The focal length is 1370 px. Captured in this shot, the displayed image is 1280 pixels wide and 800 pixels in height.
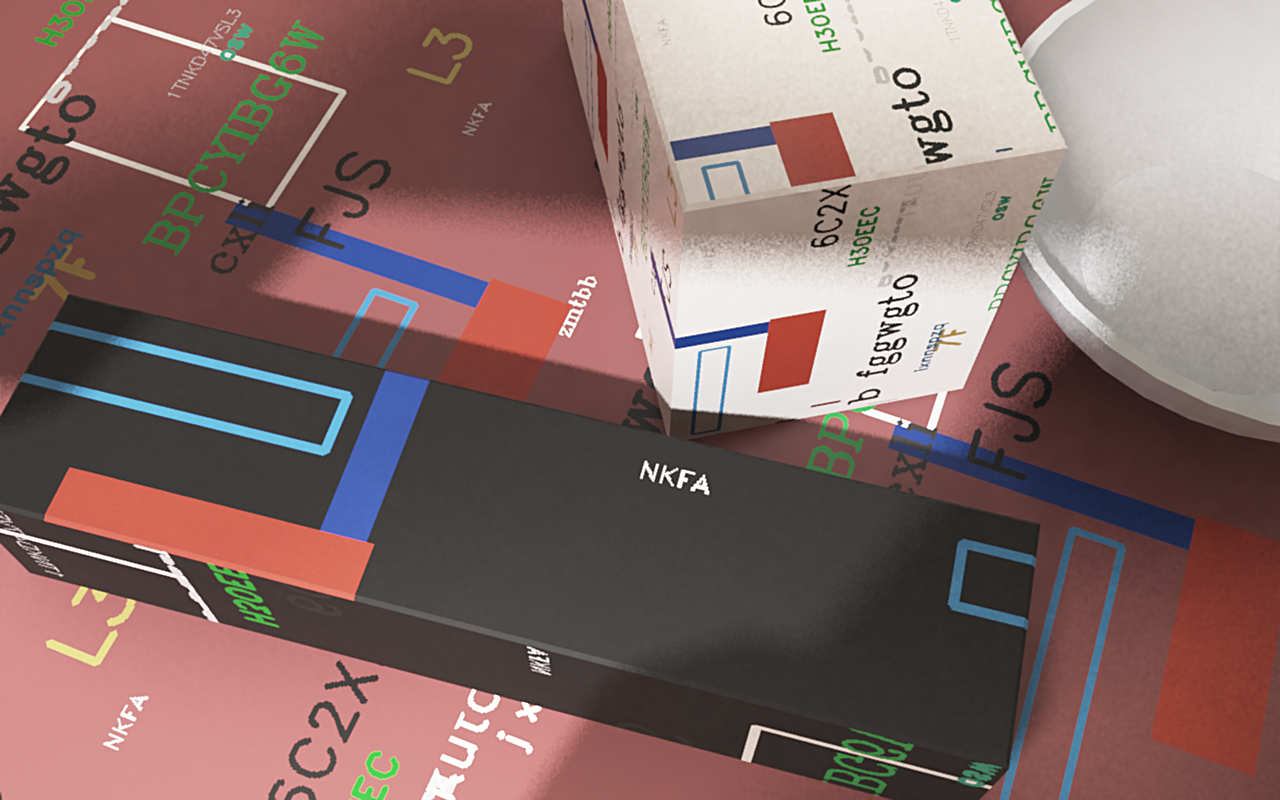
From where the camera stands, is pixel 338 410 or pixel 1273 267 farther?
pixel 1273 267

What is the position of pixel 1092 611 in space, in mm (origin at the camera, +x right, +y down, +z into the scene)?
(90, 42, 271)

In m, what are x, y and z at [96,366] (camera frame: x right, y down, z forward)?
(-0.101, -0.006, 0.253)

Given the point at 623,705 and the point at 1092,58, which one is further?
the point at 1092,58

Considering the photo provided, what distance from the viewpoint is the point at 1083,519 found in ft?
0.920

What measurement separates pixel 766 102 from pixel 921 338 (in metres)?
0.067

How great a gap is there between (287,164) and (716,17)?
0.426 feet

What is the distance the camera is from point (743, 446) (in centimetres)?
28.8

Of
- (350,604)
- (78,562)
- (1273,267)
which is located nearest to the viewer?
(350,604)

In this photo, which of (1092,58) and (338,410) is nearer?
(338,410)

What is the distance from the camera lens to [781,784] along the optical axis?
253 mm

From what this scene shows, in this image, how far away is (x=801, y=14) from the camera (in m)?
0.238

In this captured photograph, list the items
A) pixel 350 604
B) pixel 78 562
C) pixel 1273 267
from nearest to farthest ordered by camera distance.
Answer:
pixel 350 604 → pixel 78 562 → pixel 1273 267

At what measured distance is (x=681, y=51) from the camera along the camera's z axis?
0.765 feet

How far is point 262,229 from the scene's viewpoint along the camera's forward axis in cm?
31.4

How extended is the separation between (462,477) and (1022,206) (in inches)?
4.29

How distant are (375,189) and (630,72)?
95 millimetres

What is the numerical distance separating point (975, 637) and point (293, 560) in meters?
0.117

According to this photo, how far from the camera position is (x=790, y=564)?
23.5 centimetres

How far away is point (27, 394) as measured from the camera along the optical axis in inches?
9.84

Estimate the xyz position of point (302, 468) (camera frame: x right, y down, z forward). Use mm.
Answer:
(-60, 12, 243)

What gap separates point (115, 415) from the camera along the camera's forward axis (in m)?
0.248

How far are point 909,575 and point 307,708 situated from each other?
116 mm
